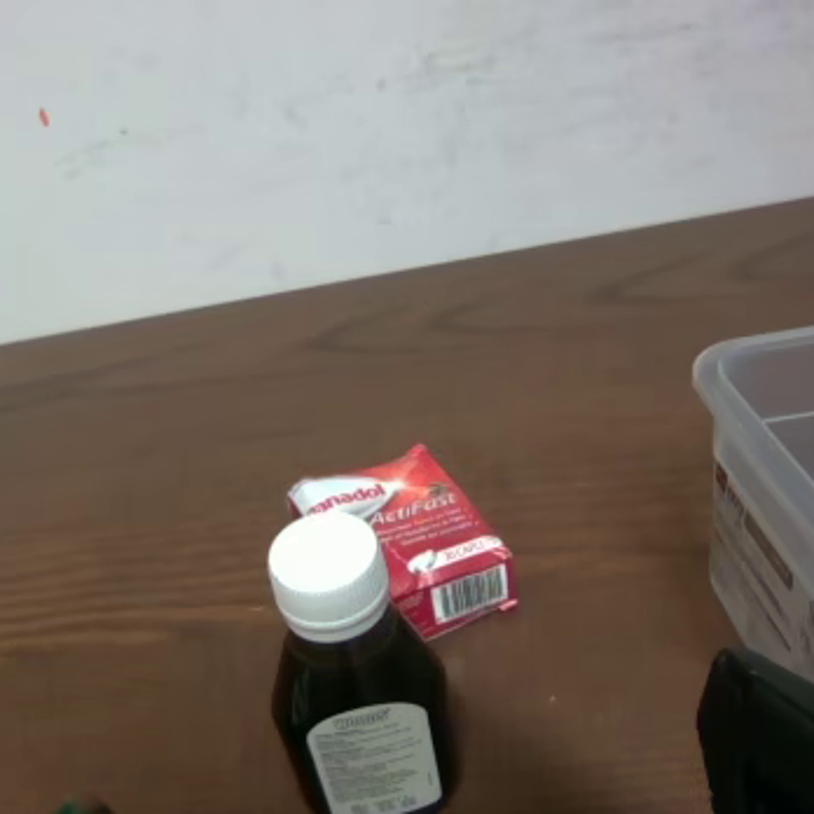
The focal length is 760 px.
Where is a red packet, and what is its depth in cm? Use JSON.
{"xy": [447, 557], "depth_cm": 29.4}
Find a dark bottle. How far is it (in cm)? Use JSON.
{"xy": [359, 686], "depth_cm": 20.6}
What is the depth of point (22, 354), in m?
0.62
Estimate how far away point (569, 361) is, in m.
0.45
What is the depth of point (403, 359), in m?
0.49
